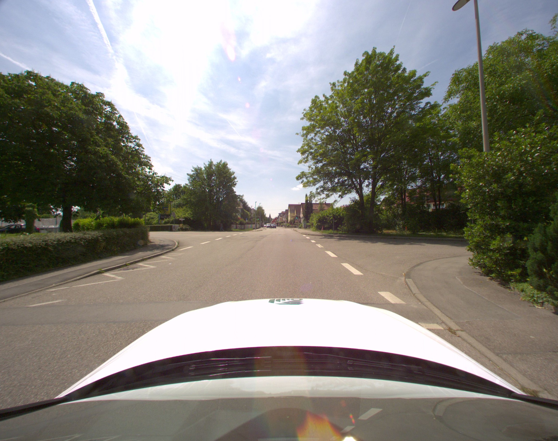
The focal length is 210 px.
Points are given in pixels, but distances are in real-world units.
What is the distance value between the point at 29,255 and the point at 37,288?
1.86m

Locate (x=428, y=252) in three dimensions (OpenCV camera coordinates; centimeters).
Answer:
(654, 146, 940)

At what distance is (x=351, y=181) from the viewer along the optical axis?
22.5 metres

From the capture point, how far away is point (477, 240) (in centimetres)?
466

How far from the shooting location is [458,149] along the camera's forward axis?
16.7 feet

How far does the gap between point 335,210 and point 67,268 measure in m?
25.8

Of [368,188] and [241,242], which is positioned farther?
[368,188]

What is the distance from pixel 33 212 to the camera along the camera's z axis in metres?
24.5

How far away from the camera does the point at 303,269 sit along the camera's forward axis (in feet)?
21.4

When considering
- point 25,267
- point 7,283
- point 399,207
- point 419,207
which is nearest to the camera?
point 7,283

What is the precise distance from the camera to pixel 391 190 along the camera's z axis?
25.4 meters

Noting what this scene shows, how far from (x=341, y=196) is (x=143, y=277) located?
22071mm

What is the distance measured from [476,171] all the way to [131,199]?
14.8 m

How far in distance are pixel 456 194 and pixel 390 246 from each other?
289 inches

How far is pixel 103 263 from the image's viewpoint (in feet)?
25.4

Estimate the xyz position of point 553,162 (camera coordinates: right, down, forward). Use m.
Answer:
(5.33, -1.09, 4.11)

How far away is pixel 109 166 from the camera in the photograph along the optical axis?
11.2 meters

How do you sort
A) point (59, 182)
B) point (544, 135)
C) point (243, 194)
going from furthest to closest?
point (243, 194) > point (59, 182) > point (544, 135)

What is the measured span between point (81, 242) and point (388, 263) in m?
11.3

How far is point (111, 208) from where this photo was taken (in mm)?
11302

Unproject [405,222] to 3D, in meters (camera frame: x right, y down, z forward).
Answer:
(14.33, 0.36, 24.31)

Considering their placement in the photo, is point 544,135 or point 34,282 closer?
point 544,135

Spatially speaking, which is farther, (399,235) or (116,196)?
(399,235)
